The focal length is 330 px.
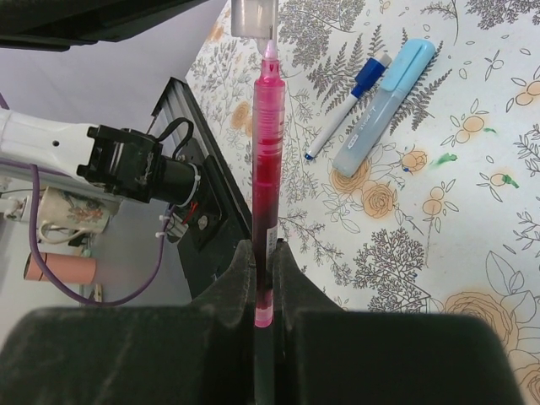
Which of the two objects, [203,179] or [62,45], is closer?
[62,45]

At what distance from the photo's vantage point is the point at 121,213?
0.733 m

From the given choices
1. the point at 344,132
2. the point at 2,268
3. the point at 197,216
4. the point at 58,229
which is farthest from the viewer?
the point at 2,268

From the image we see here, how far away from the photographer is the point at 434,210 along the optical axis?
0.225m

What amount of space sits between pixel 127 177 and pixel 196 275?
0.150 meters

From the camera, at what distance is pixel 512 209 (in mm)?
191

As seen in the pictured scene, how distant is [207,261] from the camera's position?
1.379ft

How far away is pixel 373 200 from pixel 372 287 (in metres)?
0.067

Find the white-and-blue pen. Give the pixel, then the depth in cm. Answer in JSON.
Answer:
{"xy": [346, 101], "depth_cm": 29.7}

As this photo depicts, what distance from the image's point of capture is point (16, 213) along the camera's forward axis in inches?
47.30

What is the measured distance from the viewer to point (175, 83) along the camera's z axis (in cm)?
67.9

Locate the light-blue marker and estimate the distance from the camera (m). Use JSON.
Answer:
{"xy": [384, 105], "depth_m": 0.260}

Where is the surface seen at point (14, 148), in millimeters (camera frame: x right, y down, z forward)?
(-277, -63, 355)

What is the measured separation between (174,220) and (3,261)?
2403mm

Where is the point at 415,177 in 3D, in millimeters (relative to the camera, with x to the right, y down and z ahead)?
(106, -21, 240)

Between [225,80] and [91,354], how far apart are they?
0.520 meters

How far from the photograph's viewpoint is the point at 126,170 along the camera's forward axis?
390 mm

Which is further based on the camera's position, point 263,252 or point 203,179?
point 203,179

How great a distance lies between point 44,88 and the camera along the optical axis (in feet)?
1.966

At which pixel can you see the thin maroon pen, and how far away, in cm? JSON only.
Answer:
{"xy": [266, 161], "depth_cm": 10.7}
